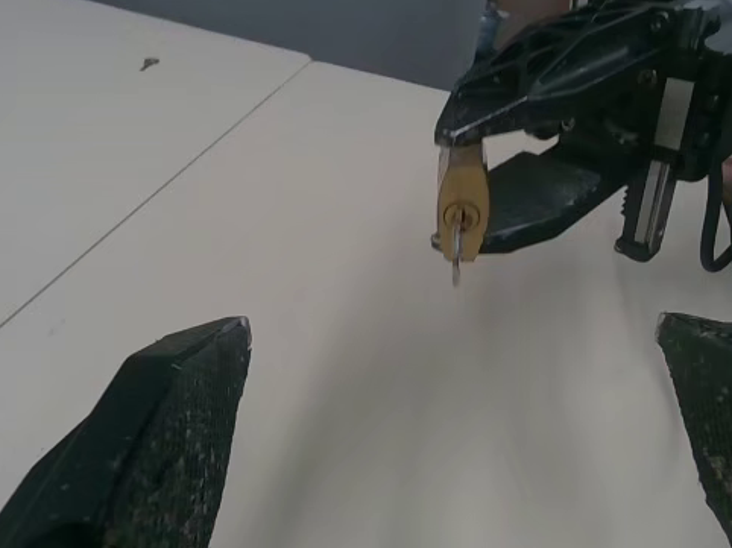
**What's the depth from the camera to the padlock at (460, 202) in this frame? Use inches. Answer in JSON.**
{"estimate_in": 5.1}

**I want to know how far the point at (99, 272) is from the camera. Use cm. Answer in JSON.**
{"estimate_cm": 31.4}

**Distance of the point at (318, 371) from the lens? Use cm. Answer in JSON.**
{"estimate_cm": 27.7}

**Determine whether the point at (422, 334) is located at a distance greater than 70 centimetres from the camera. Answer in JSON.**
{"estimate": false}

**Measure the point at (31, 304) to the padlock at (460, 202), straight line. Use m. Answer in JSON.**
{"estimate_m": 0.243}

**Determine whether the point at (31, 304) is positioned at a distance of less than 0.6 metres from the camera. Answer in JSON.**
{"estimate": true}

